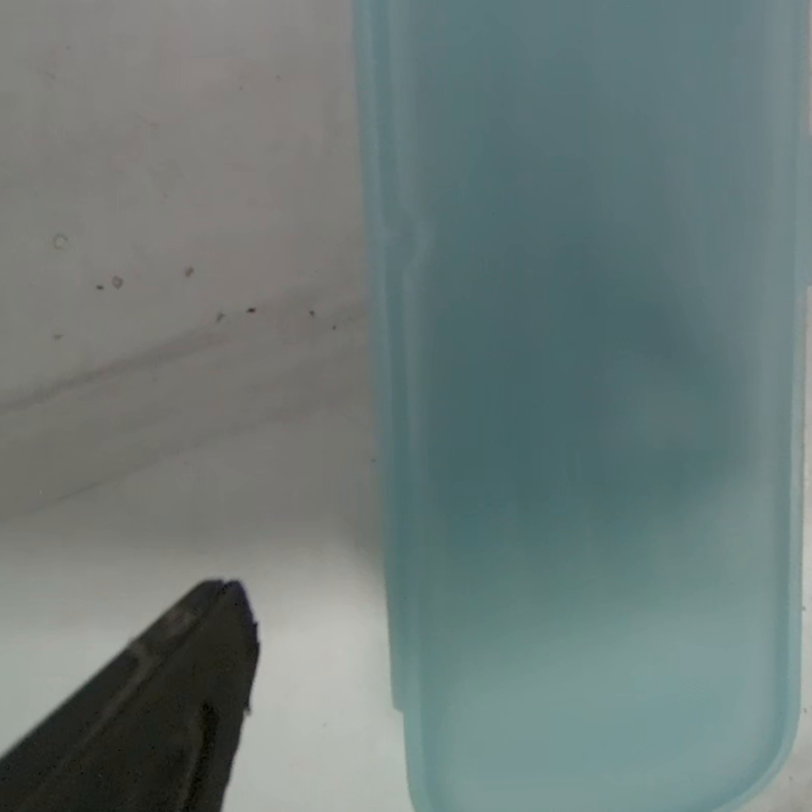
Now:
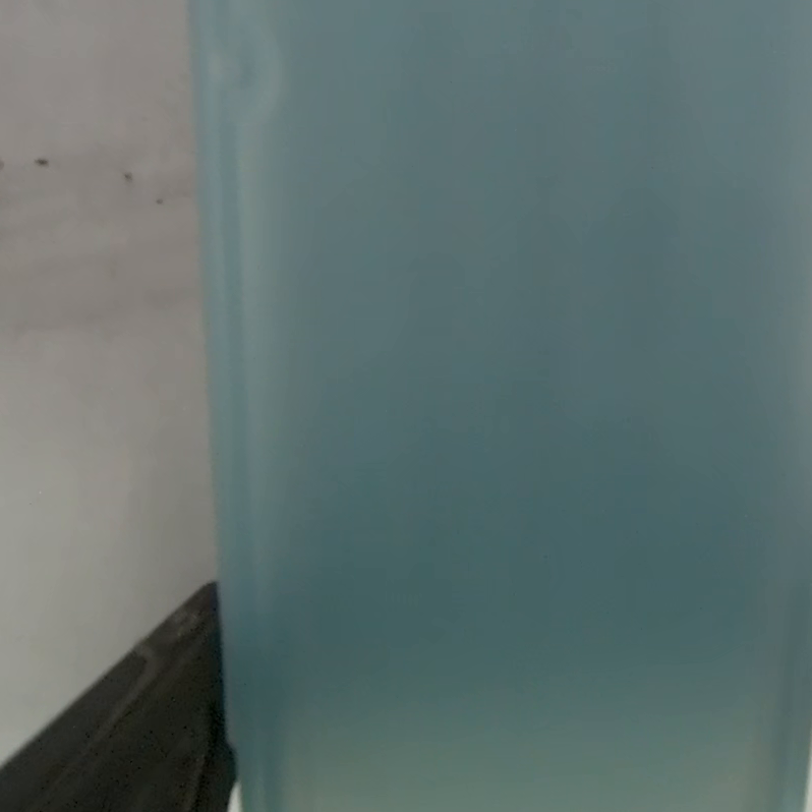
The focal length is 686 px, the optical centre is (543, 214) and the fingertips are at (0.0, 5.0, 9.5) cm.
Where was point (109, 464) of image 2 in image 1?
[302, 520]
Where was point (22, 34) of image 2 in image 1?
[235, 224]
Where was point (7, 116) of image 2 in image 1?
[226, 281]
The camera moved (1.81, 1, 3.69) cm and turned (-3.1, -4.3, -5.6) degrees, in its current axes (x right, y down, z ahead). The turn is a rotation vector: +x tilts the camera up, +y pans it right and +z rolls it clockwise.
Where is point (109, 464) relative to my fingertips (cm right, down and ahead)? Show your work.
Same point in image 1: (302, 520)
Lens distortion: small
Corrected for the turn = (302, 520) rotated by (3.1, 4.3, 5.6) degrees = (337, 449)
Disparity in x = 337 - 109 = 228 px
Pixels from centre = 337 - 543 = -206 px
Depth = (focal length * move right - pixels from centre * move ahead) / disparity = (686 * 1.81 - (-206) * 3.69) / 228 = (1241.66 - (-760.14)) / 228 = 2001.8 / 228 = 8.8 cm
Right of the camera ~ -5.6 cm
Down from the camera ~ 3.0 cm
From the fingertips = (right, down, depth) - fingertips = (-5.6, 3.0, 8.8) - (0.0, 5.0, 9.5) = (-5.6, -2.0, -0.7) cm
If I closed now, would that point be between the fingertips? no
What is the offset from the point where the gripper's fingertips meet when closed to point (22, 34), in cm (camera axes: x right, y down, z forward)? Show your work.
Same point in image 1: (235, 224)
Lens distortion: small
Corrected for the turn = (235, 224) rotated by (3.1, 4.3, 5.6) degrees = (297, 160)
Disparity in x = 297 - 22 = 275 px
Pixels from centre = 297 - 543 = -246 px
Depth = (focal length * move right - pixels from centre * move ahead) / disparity = (686 * 1.81 - (-246) * 3.69) / 275 = (1241.66 - (-907.74)) / 275 = 2149.4 / 275 = 7.8 cm
Right of the camera ~ -6.0 cm
Down from the camera ~ -1.9 cm
From the fingertips = (right, down, depth) - fingertips = (-6.0, -1.9, 7.8) - (0.0, 5.0, 9.5) = (-6.0, -6.9, -1.7) cm
If I closed now, would that point be between the fingertips? no
